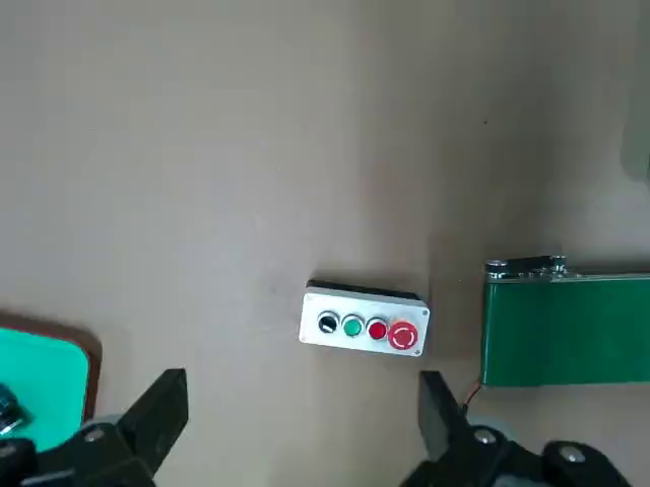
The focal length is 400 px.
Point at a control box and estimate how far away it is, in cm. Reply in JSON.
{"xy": [343, 317], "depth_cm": 52.8}
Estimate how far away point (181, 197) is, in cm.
56.5
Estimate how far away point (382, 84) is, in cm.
53.8
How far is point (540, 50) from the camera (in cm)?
53.0
